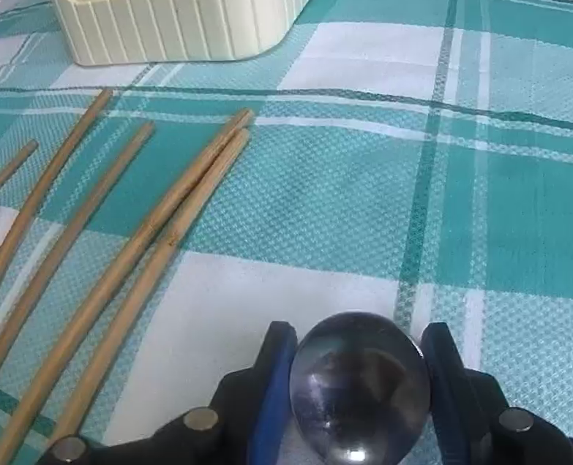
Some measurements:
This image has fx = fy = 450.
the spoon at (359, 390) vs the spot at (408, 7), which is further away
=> spot at (408, 7)
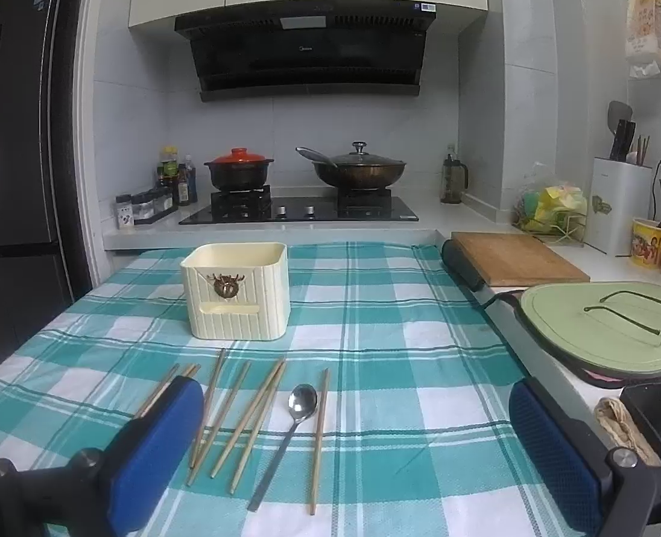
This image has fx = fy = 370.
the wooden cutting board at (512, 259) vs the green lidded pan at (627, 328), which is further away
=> wooden cutting board
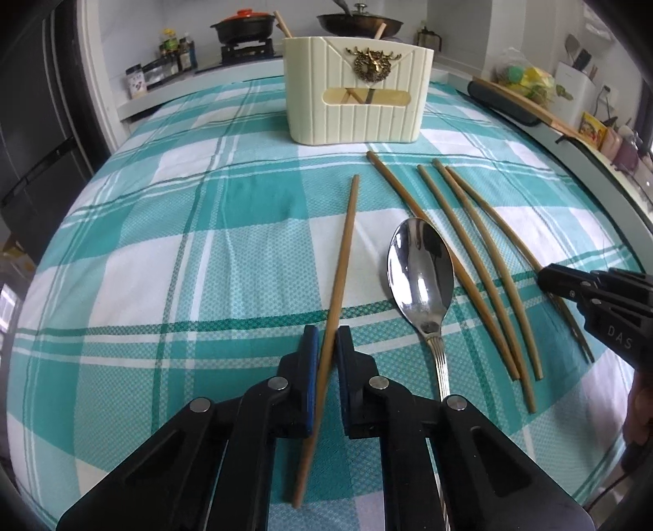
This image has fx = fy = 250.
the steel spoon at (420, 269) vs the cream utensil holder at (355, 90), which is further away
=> cream utensil holder
